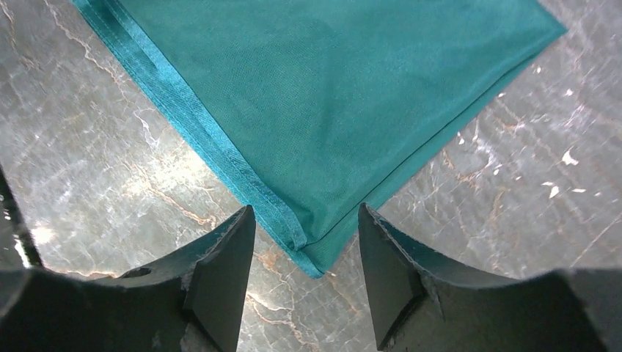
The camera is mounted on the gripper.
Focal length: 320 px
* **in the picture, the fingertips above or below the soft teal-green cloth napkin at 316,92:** below
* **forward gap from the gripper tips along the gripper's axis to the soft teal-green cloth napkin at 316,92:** 3.8 in
